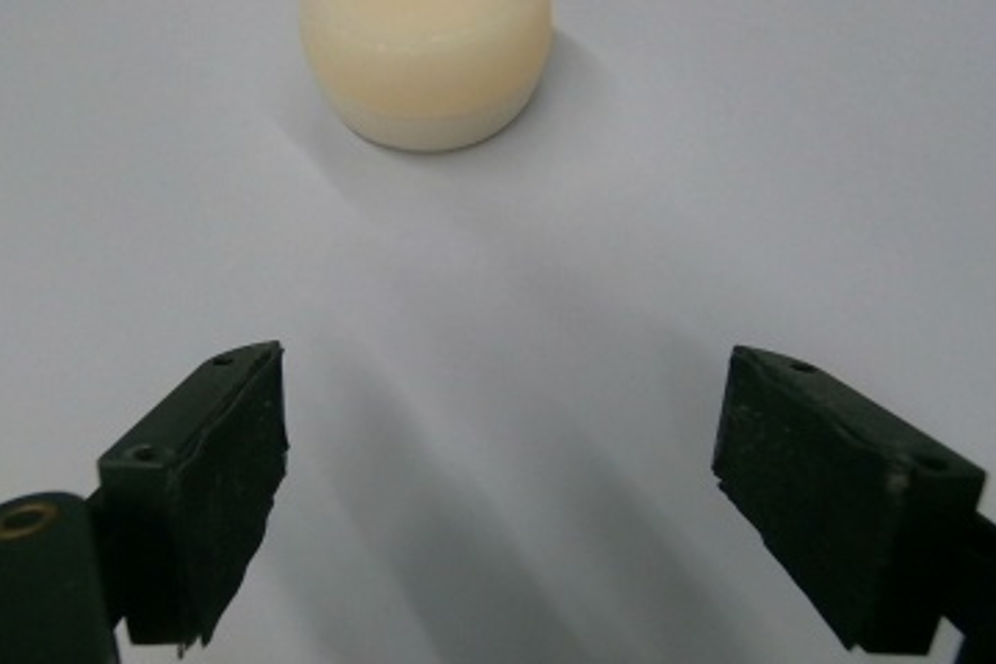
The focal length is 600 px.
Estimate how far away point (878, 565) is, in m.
0.066
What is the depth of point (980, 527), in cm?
6.3
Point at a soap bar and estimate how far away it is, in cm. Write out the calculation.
Location: (427, 65)
Endpoints: (316, 76), (540, 76)
Apparent size = 540 - 316 = 224 px
Physical size: about 5.7 cm
Depth = focal length * physical size / apparent size = 600 * 5.7 / 224 = 15.3 cm
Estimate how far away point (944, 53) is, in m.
0.167
